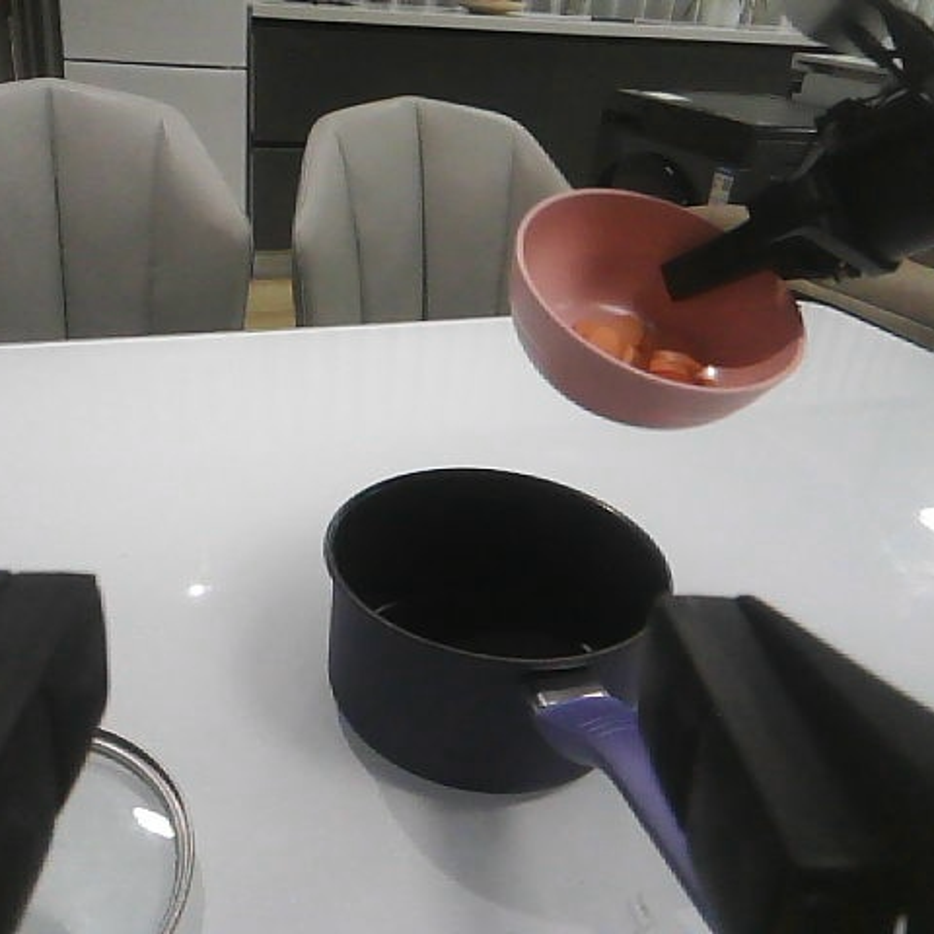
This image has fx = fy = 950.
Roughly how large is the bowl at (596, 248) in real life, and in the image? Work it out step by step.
Real span: about 13.0 cm
Edge pixels: (512, 267), (798, 363)
Span in pixels = sqrt((798 - 512)^2 + (363 - 267)^2) = 302 px
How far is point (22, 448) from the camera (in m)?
0.714
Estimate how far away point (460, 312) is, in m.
1.498
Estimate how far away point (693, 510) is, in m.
0.700
